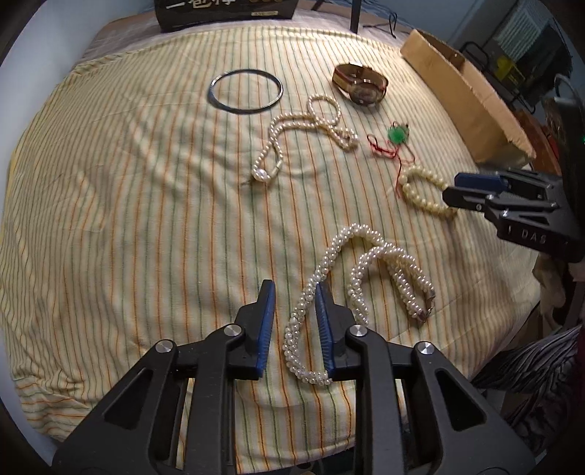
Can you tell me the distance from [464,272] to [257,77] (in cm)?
27.1

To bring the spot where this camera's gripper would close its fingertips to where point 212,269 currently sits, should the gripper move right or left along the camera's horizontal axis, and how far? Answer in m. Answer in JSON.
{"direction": "left", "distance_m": 0.048}

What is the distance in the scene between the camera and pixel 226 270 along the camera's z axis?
0.430ft

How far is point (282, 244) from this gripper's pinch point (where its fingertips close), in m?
0.029

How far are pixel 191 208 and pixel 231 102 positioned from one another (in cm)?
10.4

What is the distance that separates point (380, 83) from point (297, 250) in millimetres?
207

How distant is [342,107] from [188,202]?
0.527ft

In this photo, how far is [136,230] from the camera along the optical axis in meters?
0.125

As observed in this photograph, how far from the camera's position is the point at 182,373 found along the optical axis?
0.200ft

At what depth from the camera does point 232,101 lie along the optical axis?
6.73 inches

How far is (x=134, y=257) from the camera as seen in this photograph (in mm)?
120

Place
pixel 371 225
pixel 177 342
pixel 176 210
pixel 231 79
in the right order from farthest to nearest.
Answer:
pixel 231 79, pixel 371 225, pixel 176 210, pixel 177 342

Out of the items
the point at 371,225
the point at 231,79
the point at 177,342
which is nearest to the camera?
the point at 177,342

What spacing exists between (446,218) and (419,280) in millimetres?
72

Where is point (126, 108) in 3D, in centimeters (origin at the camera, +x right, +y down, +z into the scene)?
(-16.0, -11.7, 14.9)

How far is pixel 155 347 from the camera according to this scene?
62mm

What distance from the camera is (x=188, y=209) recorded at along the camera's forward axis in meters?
0.137

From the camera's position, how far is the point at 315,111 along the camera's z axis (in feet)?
0.596

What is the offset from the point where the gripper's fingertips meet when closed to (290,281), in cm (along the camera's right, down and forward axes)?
(-0.1, -0.4, 0.6)

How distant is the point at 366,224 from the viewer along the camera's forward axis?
0.157 m

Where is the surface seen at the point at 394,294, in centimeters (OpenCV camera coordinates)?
(7.3, 4.6, 14.5)

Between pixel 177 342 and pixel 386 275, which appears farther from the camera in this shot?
pixel 386 275

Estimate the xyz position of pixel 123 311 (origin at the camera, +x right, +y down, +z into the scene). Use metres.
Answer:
(-0.109, 0.052, 0.107)

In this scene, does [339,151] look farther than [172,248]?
Yes

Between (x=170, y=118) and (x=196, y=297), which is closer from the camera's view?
(x=196, y=297)

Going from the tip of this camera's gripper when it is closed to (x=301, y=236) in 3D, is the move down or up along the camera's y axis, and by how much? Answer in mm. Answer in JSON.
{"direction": "up", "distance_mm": 31}

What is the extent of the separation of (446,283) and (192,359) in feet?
0.607
